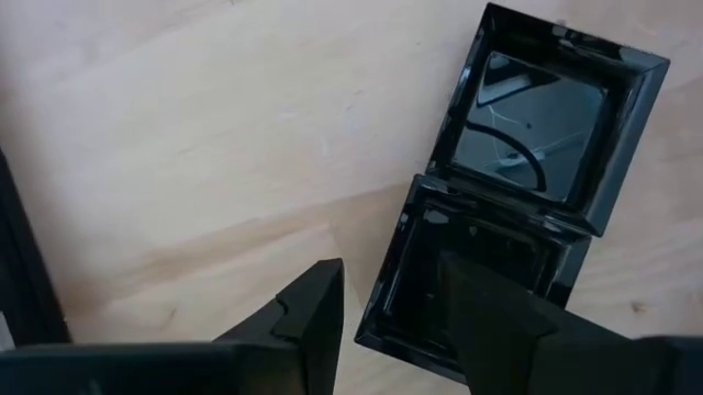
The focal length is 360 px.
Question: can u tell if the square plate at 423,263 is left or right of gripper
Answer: right

